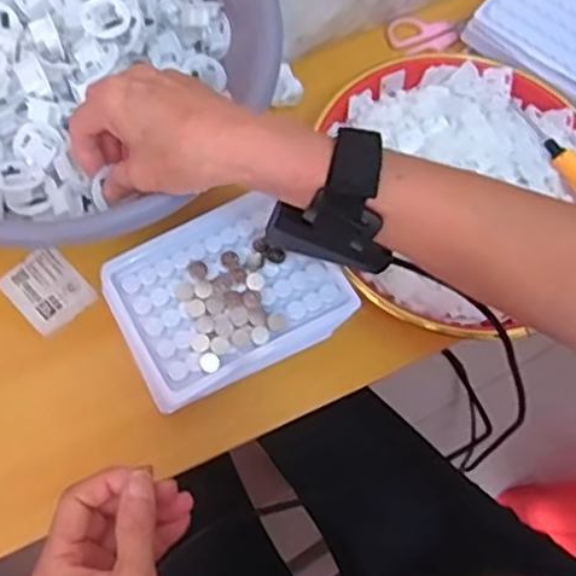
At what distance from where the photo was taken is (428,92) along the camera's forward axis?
53.1 cm

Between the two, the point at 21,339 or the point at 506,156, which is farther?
the point at 506,156

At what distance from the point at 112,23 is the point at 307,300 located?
22.3 centimetres

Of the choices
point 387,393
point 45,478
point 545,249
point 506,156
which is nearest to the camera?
point 545,249

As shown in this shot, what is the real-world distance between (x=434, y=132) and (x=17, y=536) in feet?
1.281

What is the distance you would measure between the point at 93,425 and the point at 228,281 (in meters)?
0.137

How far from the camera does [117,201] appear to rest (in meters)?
0.418

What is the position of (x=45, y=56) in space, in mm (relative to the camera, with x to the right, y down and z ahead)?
(-160, -152, 427)

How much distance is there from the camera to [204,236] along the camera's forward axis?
0.430 metres

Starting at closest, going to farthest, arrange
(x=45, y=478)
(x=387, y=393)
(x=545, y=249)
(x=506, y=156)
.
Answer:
(x=545, y=249) < (x=45, y=478) < (x=506, y=156) < (x=387, y=393)

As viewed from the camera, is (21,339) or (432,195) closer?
(432,195)

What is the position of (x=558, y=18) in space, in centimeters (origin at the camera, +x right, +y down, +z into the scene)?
(20.1, -20.9, 57.5)

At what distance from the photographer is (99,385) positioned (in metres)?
0.455

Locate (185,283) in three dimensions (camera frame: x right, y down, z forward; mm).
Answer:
(-65, -3, 416)

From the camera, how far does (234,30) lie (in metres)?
0.488

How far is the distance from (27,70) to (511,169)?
33.6cm

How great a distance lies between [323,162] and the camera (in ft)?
1.131

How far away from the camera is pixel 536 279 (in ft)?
1.132

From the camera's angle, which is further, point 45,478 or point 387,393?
point 387,393

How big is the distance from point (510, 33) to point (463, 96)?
69 mm

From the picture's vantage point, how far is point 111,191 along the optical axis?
0.414 meters

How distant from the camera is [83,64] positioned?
0.429 metres

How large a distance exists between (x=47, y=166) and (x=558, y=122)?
376 millimetres
